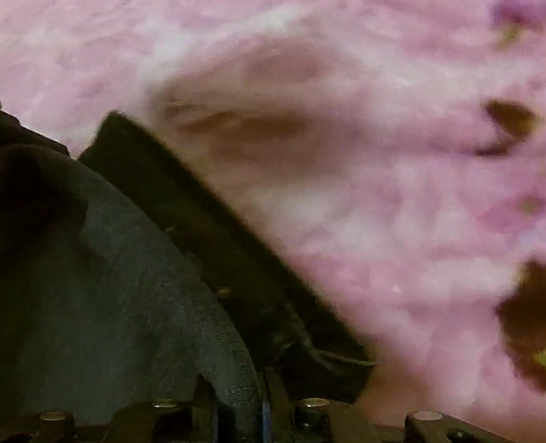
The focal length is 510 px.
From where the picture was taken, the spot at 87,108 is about 34.4 cm away.
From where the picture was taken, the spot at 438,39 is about 22.7 cm away.
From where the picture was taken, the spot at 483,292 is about 18.7 cm away.
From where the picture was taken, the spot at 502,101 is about 20.3 cm away.
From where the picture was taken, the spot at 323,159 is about 24.0 cm away.
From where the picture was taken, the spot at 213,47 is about 29.8 cm away.
